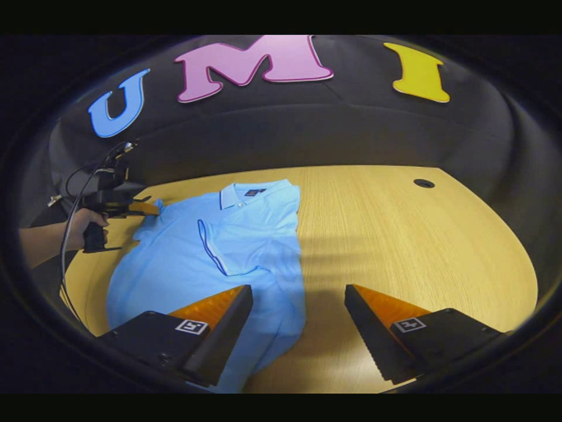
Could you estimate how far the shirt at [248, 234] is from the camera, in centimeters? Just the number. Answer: 29
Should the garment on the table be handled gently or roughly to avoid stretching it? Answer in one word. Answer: Gently
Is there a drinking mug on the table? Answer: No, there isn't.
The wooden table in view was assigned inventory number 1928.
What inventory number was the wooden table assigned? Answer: The wooden table was assigned inventory number 1928.
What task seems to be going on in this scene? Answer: Someone seems to be using hand-held grippers to fold a shirt on a table.
